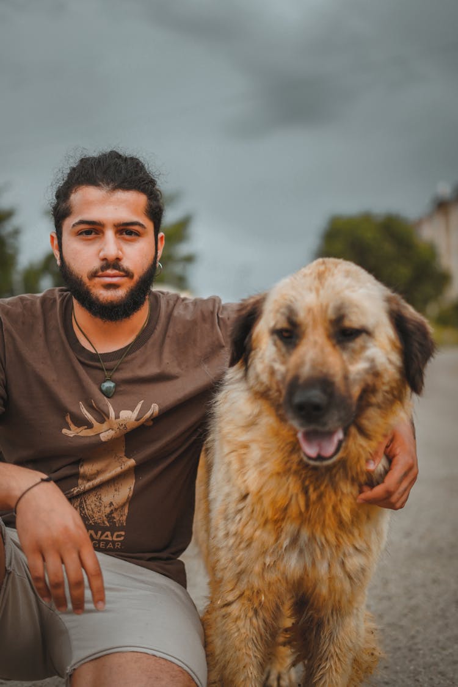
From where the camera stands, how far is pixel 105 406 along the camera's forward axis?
235 cm

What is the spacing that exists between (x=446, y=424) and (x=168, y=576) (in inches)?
314

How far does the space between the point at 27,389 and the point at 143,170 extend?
1.05 meters

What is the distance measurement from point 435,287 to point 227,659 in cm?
3609

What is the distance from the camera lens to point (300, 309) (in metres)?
2.11

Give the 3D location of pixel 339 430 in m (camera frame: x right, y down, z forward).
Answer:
(0.36, 0.29, 2.02)

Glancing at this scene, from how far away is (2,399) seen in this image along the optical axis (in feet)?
7.87

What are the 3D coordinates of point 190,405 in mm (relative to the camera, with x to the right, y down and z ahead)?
(-161, 256, 2562)

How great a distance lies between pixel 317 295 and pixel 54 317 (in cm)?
109

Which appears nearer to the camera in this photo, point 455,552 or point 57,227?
point 57,227

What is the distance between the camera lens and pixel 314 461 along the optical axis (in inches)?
79.4

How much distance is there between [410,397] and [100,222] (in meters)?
1.38

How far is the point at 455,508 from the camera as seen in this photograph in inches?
216

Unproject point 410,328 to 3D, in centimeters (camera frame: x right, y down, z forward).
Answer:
(65, -5, 221)

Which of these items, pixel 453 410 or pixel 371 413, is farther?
pixel 453 410

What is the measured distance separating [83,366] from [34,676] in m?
1.20

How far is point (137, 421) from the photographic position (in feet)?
7.75

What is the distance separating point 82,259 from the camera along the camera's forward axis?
8.11ft

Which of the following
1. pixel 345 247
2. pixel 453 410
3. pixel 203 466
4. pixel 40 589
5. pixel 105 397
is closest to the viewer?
pixel 40 589

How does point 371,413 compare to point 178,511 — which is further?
point 178,511

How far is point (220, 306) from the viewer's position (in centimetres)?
272

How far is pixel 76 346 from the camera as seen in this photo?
8.07ft

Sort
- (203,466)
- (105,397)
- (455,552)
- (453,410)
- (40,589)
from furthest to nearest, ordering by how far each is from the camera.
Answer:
(453,410) > (455,552) > (203,466) > (105,397) > (40,589)
